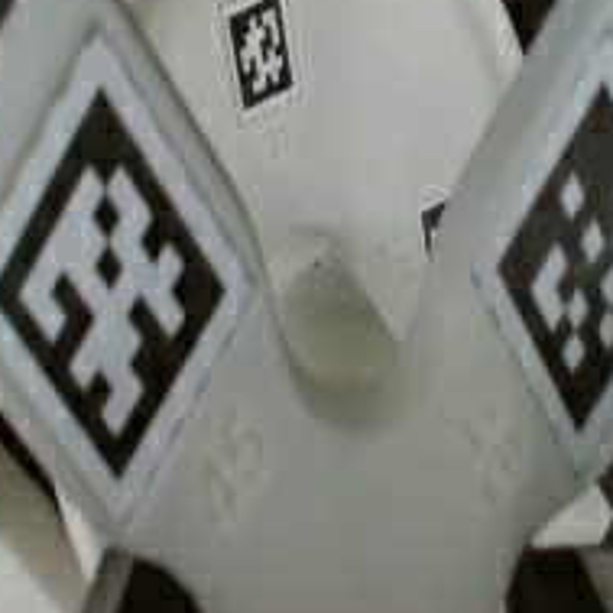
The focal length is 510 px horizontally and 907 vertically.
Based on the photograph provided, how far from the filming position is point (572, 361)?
64 mm

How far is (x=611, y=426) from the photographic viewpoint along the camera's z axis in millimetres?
66

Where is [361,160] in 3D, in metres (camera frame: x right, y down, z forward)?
(0.022, -0.033, 0.207)

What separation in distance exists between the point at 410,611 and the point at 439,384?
19 mm

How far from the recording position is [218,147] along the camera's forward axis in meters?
0.202

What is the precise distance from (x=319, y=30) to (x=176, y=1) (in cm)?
5.4

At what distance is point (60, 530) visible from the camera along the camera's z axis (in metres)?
0.207

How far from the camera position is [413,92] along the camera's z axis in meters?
0.206

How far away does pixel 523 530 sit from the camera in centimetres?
6.8

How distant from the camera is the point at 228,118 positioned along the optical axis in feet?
0.658

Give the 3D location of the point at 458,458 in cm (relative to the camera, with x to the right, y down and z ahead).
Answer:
(2.0, 1.1, 6.5)

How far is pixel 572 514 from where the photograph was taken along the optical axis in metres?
0.204

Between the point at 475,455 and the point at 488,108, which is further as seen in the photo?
the point at 488,108

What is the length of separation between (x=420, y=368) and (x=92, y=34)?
4.3 centimetres

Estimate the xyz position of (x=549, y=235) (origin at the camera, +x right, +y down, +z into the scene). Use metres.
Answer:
(0.029, -0.005, 0.061)

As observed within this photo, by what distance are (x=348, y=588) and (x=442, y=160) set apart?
0.529 ft

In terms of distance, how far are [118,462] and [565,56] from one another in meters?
0.058

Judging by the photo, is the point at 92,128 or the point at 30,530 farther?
the point at 30,530

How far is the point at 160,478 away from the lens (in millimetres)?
61

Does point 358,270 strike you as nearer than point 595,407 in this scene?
No
